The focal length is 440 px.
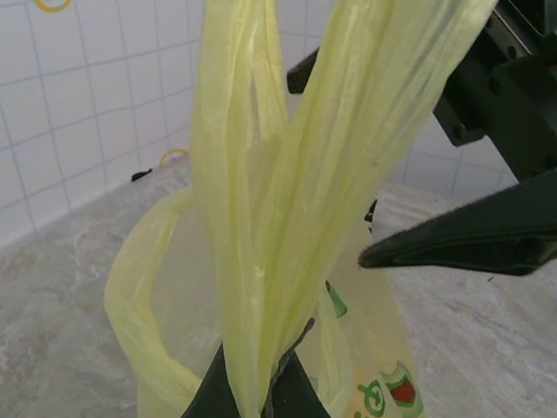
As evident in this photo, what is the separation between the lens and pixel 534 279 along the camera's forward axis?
20.32 inches

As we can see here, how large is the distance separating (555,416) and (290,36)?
65.3cm

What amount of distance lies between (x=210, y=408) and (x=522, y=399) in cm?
41.0

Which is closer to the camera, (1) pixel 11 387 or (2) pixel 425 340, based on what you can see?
(1) pixel 11 387

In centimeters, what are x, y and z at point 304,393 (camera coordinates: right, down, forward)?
(0.4, 2.6, 6.4)

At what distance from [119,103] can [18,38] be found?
0.594 feet

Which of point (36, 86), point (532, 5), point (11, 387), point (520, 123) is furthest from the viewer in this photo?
point (36, 86)

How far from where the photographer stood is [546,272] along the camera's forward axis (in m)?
0.53

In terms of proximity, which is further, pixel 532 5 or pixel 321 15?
pixel 321 15

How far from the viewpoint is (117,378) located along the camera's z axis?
389mm

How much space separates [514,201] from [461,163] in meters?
0.60

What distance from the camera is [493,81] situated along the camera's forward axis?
0.19 metres

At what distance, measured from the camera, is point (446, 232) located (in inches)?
6.47

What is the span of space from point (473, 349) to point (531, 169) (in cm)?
29.7

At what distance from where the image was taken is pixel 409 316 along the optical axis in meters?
0.46

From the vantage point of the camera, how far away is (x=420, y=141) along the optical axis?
74.0 cm

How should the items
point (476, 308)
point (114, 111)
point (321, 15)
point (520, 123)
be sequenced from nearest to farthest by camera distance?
point (520, 123), point (476, 308), point (114, 111), point (321, 15)

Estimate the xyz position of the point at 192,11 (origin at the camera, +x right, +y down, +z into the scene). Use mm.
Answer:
(-151, -346, 746)

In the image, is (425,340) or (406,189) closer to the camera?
(425,340)

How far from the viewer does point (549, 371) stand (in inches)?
16.15

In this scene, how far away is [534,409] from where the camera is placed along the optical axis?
0.38 m

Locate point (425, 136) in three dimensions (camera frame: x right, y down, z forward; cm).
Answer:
(23.9, -12.0, 73.0)

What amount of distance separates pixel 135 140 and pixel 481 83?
24.52 inches
